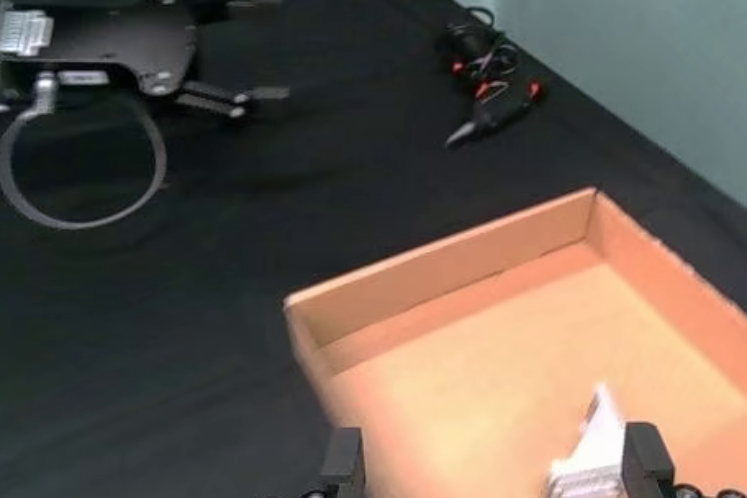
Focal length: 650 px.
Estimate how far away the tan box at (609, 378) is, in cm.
32.4
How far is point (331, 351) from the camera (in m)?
0.34
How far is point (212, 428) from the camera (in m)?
0.31
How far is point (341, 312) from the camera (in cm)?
34.2
